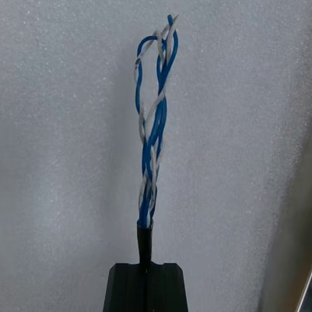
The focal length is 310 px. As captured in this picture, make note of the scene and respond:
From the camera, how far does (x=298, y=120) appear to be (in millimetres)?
134

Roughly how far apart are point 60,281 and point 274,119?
11.2 cm

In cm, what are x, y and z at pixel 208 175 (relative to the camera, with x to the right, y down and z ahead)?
(2.2, 0.8, 13.1)

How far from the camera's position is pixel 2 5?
0.08m

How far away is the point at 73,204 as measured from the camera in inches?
4.60

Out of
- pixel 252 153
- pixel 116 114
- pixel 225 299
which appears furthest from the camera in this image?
pixel 225 299

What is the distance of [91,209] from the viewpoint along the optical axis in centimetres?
12.0

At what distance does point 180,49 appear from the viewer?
105mm

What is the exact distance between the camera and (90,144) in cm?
10.9

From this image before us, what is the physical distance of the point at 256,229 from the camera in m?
0.15

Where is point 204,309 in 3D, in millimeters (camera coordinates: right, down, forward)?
(25, 77, 163)

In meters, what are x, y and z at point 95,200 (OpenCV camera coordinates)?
(-0.023, 0.017, 0.119)

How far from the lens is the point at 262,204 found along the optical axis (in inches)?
5.83

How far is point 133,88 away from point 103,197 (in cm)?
4.3

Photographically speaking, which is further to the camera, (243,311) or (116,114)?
(243,311)

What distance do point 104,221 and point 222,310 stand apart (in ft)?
0.29

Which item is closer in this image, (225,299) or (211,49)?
(211,49)

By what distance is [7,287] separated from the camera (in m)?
0.12

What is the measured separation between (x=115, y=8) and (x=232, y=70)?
1.95 inches

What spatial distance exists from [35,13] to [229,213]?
0.11 m

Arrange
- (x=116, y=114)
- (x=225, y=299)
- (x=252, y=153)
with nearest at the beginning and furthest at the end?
(x=116, y=114) → (x=252, y=153) → (x=225, y=299)

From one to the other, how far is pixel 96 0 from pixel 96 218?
79mm

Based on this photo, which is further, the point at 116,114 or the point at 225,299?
the point at 225,299
